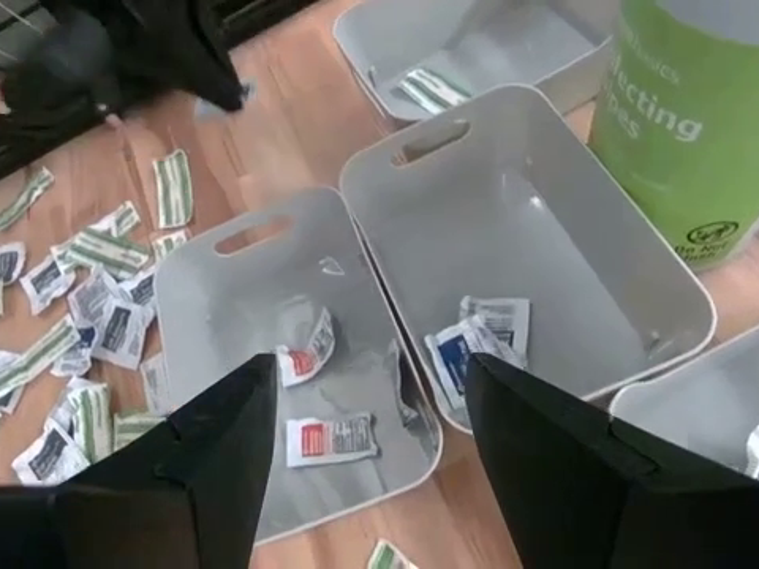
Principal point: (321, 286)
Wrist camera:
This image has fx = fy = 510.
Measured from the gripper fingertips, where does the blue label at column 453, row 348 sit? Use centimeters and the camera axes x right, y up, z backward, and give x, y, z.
(6.7, -2.1, -21.8)

